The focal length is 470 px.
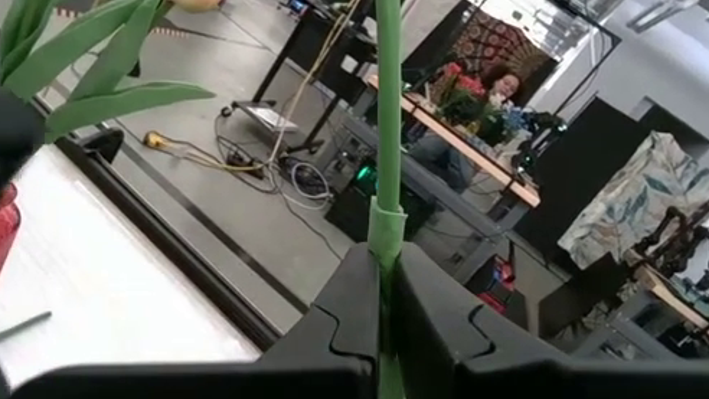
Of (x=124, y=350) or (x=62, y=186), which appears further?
(x=62, y=186)

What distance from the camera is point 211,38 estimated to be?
4361 mm

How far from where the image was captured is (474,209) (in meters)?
2.895

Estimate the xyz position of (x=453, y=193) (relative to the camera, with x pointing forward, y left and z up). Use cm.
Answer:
(287.3, -60.3, 3.7)

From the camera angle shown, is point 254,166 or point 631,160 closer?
point 254,166

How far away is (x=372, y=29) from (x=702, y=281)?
8.593ft

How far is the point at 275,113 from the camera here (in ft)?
10.935

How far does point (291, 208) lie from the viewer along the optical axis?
2.687 meters

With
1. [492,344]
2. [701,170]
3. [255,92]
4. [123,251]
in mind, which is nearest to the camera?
[492,344]

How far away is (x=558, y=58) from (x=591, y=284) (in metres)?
1.786

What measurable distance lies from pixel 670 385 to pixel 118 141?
663 mm

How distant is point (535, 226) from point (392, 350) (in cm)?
513.1

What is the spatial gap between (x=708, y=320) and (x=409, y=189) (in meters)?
1.825

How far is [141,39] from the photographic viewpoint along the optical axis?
0.232 meters

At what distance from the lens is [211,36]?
4.400 meters

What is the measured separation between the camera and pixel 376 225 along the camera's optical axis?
9.7cm

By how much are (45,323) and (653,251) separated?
145.89 inches

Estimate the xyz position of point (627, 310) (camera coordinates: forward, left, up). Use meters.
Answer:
(2.853, -1.644, -0.667)

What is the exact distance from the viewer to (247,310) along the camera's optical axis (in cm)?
50.0

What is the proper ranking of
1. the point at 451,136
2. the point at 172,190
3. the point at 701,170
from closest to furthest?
1. the point at 172,190
2. the point at 451,136
3. the point at 701,170

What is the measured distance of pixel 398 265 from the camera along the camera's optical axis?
0.300 feet

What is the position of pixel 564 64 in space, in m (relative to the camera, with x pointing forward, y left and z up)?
(3.748, -1.684, 1.091)

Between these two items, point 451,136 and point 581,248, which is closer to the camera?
point 451,136
